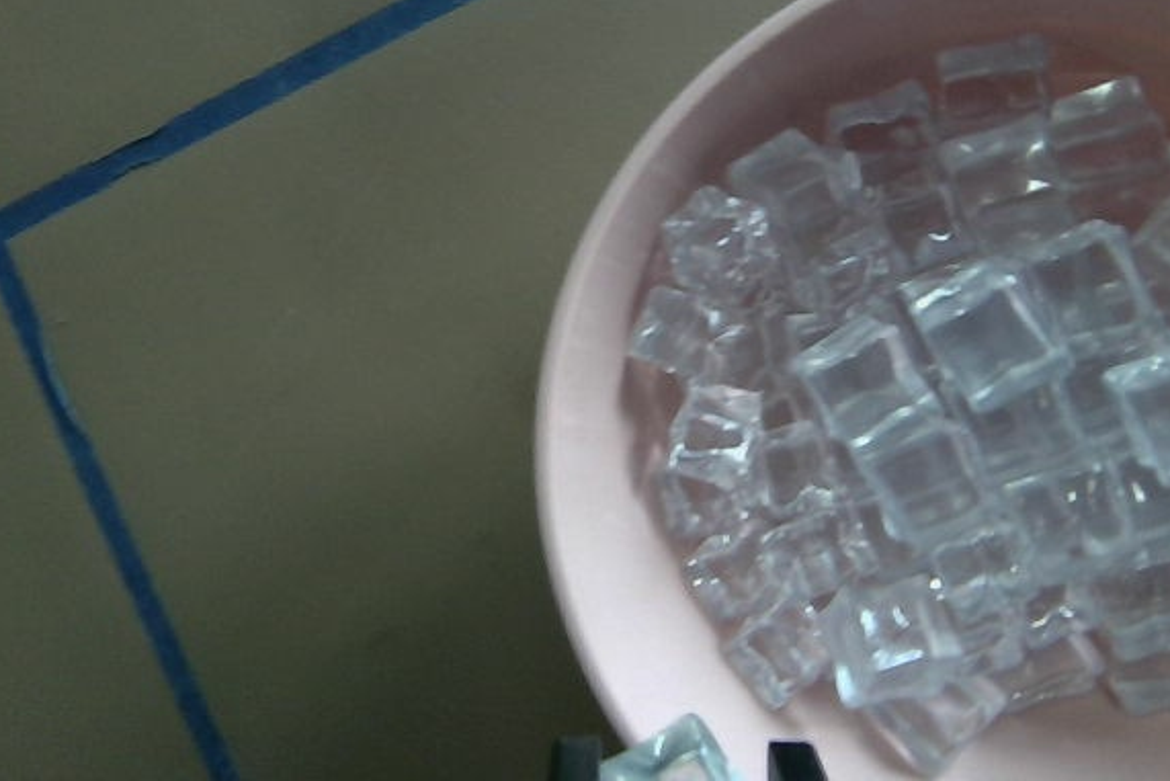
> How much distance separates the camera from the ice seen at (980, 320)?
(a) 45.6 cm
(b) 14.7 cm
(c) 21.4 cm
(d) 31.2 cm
c
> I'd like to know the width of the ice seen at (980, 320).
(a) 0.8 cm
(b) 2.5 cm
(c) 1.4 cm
b
